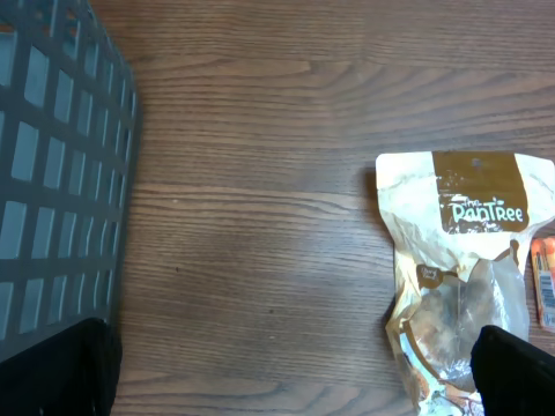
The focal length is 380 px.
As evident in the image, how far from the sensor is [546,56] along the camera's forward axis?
1.088ft

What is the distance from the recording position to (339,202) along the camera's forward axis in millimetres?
327

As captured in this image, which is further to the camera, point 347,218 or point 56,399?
point 347,218

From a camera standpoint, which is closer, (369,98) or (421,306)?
(421,306)

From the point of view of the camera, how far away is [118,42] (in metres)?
0.36

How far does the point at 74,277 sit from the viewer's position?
0.774 feet

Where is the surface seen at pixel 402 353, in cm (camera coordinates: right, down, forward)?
(9.2, 10.7, 27.1)

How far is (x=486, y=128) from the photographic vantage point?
0.33 meters

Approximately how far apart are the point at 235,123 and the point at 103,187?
0.13 m

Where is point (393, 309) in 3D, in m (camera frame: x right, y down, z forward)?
(0.098, 0.085, 0.311)

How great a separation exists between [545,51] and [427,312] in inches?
10.39

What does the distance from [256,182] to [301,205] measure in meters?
0.04

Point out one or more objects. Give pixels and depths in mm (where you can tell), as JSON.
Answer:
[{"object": "brown Pantree pouch", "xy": [465, 208], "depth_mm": 267}, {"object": "dark mesh basket", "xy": [2, 173]}]

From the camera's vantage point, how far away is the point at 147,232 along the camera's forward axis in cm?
33.6

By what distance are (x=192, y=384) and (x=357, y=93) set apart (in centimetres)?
29.3

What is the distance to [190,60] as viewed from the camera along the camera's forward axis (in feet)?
1.16

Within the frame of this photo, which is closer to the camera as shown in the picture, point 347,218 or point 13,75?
point 13,75

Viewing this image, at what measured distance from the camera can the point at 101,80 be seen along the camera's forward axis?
249 mm
